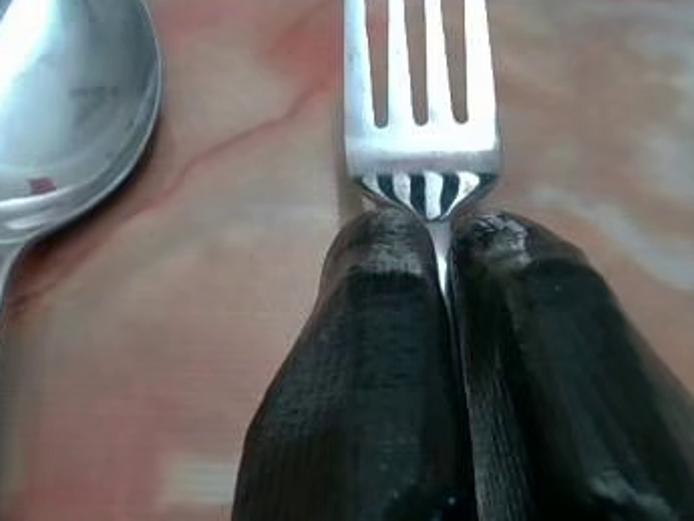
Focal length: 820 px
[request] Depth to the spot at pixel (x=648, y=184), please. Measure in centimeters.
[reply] In camera coordinates, the spot at pixel (x=648, y=184) has a depth of 14.0 cm.
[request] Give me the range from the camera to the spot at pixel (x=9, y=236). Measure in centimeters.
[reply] The depth of the spot at pixel (x=9, y=236) is 11.7 cm.
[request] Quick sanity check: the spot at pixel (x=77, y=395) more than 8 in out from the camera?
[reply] No.
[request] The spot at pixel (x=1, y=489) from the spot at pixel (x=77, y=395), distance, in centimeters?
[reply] Measured point to point, the spot at pixel (x=1, y=489) and the spot at pixel (x=77, y=395) are 1.5 cm apart.
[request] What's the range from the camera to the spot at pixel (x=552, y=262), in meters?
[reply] The spot at pixel (x=552, y=262) is at a depth of 0.082 m.
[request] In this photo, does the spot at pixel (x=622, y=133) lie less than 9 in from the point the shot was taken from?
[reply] Yes.
